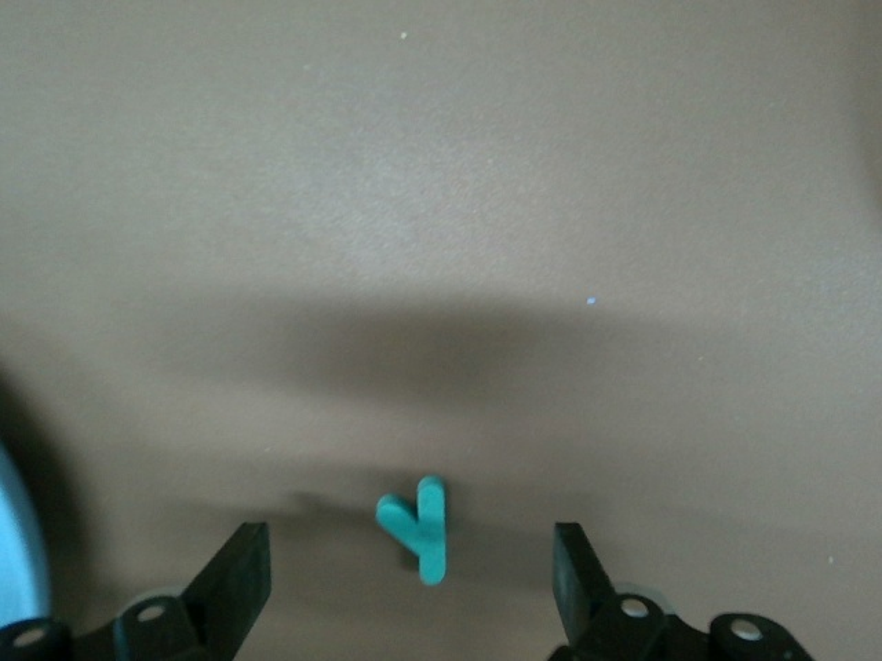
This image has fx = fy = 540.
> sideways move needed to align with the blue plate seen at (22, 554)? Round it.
4 inches to the left to line up with the blue plate seen at (22, 554).
